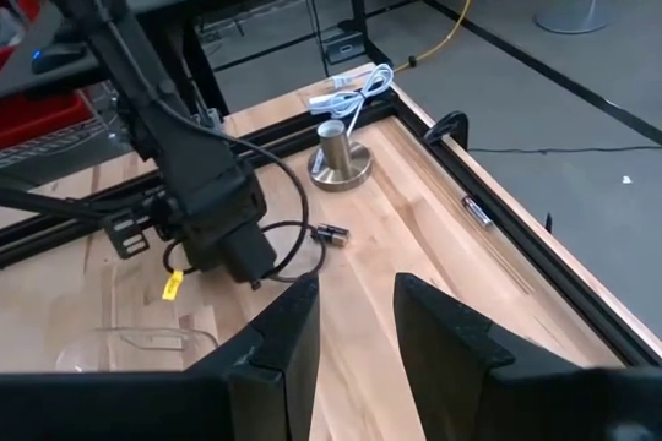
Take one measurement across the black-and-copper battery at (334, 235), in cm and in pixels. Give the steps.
True size ≈ 4.6 cm
Opposite edges: (315, 230), (348, 240)
Size in the image = √((348 − 315)² + (240 − 230)²) = 34 px
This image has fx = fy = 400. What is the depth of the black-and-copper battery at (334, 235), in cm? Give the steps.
Depth = focal length × true size ÷ size in the image = 400 × 4.6 ÷ 34 = 54.1 cm
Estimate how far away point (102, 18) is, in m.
0.289
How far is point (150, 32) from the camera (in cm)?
97.2
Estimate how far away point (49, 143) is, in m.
2.098
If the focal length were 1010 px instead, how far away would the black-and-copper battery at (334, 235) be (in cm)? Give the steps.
Depth = focal length × true size ÷ size in the image = 1010 × 4.6 ÷ 34 = 136.6 cm
